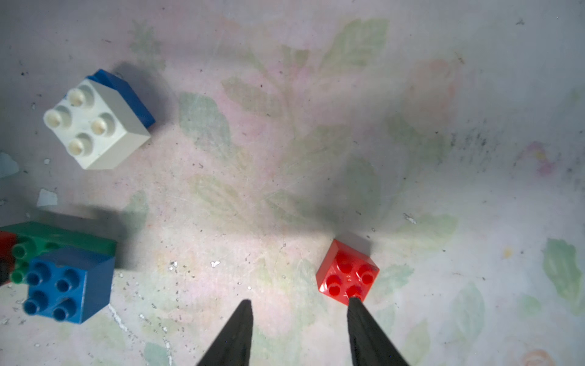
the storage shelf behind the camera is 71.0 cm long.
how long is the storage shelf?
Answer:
71.0 cm
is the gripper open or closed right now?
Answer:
open
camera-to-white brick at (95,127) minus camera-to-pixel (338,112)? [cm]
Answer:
approx. -4.1 centimetres
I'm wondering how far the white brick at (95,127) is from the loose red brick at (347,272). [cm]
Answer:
approx. 16.4 centimetres
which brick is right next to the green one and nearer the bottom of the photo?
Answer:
a blue brick is right next to the green one.
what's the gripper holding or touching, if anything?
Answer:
nothing
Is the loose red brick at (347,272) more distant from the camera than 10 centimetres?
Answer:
yep
